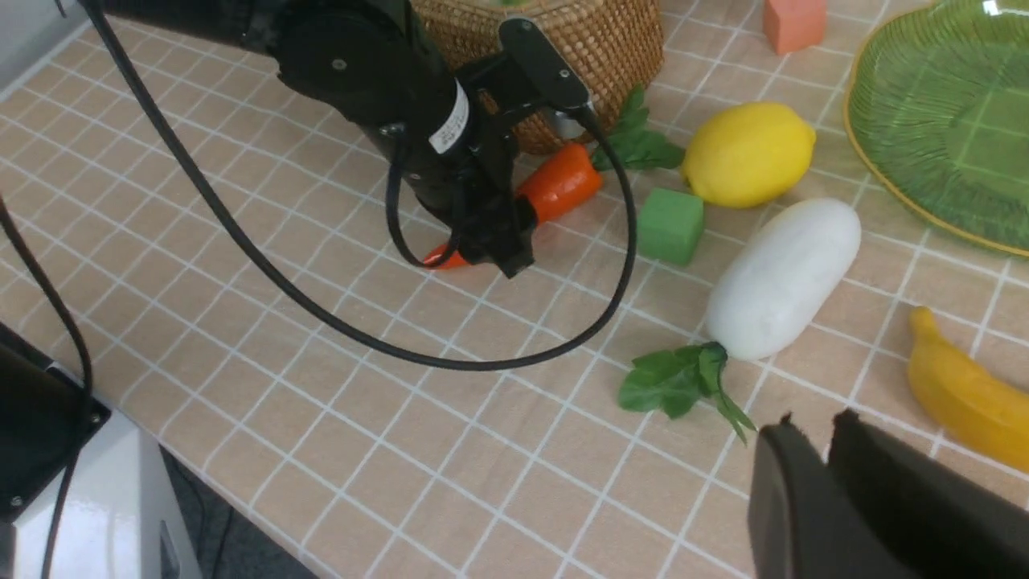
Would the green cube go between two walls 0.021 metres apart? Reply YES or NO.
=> NO
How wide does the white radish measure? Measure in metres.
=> Around 0.055 metres, I'd say.
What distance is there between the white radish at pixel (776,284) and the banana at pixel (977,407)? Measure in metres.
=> That's roughly 0.117 metres.
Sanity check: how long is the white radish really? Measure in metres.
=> Looks like 0.116 metres.
